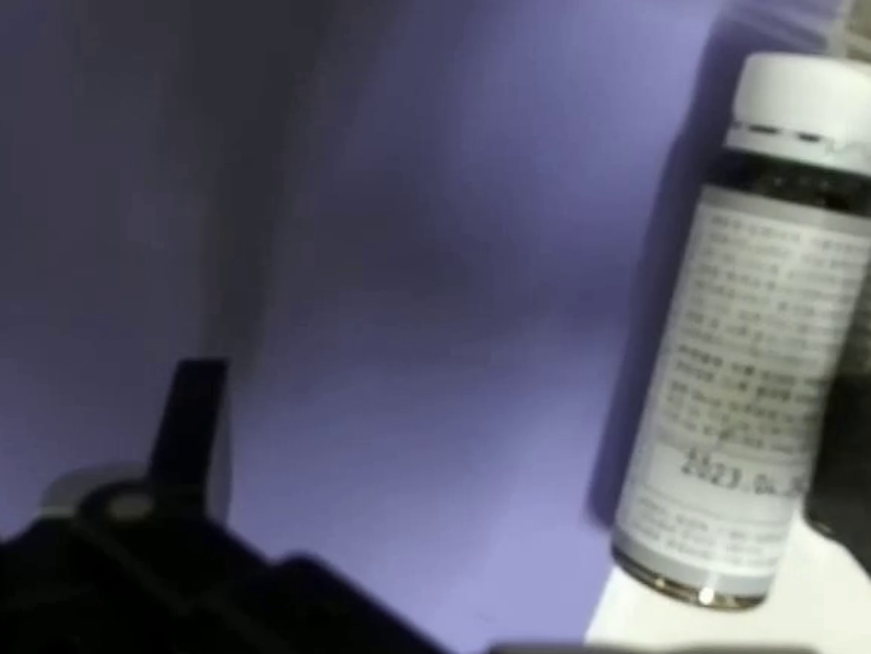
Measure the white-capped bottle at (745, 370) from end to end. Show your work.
True size ≈ 8.1 cm
Opposite edges: (681, 600), (833, 57)
Size in pixels = √((833 - 681)² + (600 - 57)²) = 564 px
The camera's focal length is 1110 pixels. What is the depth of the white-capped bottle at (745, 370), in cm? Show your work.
Distance = focal length × true size / size in pixels = 1110 × 8.1 / 564 = 15.9 cm
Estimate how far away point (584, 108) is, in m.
0.17
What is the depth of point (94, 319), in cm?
16.7
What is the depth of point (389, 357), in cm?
17.2
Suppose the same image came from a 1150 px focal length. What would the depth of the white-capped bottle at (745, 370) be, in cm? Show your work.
Distance = focal length × true size / size in pixels = 1150 × 8.1 / 564 = 16.5 cm
